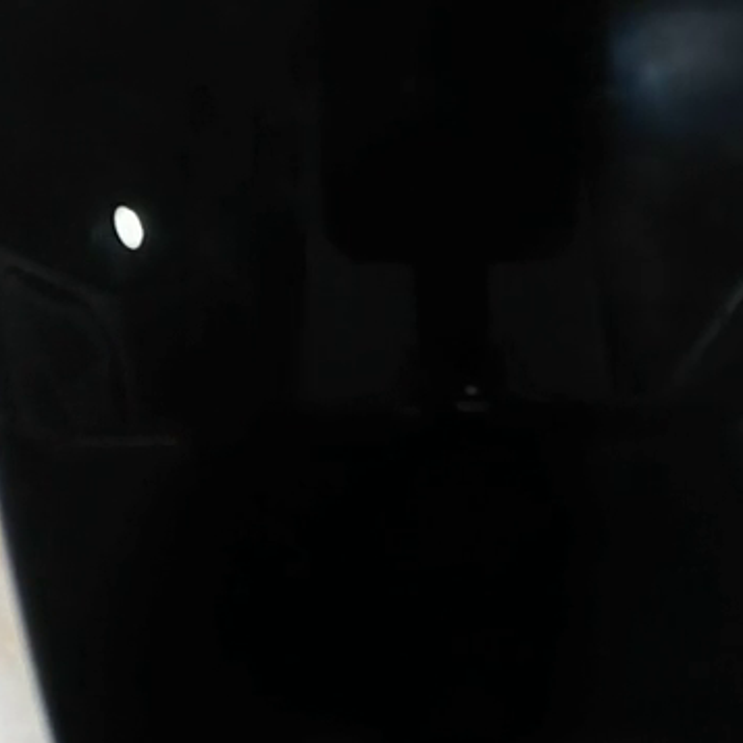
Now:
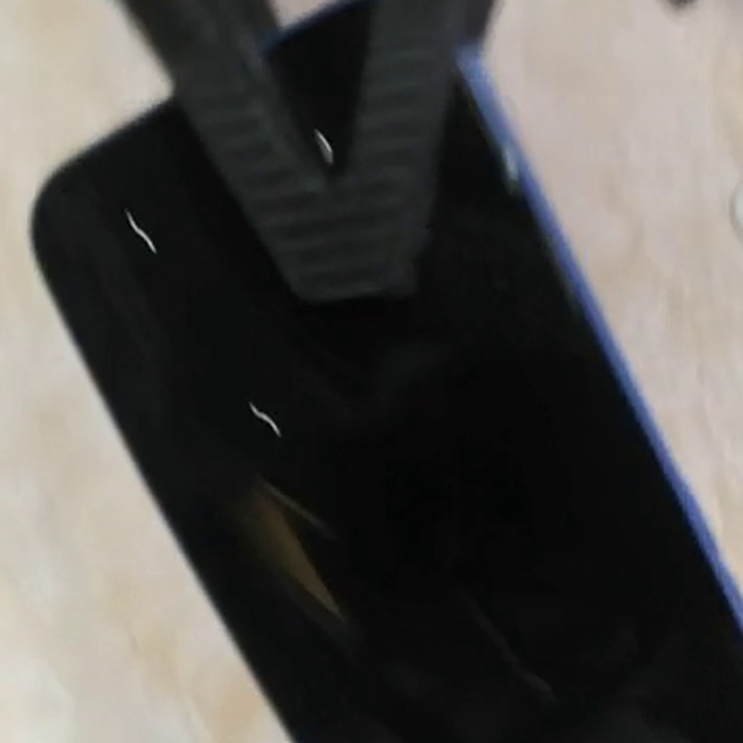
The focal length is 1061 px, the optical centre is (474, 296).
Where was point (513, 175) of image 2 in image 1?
moved
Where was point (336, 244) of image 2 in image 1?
out of view
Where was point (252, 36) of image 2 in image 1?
moved
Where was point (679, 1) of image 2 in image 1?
out of view
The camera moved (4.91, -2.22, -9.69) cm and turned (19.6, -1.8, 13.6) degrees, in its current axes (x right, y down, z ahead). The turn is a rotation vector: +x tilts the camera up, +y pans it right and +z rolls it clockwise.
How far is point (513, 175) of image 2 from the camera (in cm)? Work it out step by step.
Match in image 1: it moved, so can't triangulate
Depth ≈ 13.3 cm
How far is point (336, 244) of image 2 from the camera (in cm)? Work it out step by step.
Match in image 1: out of view, so can't triangulate
Depth ≈ 13.3 cm
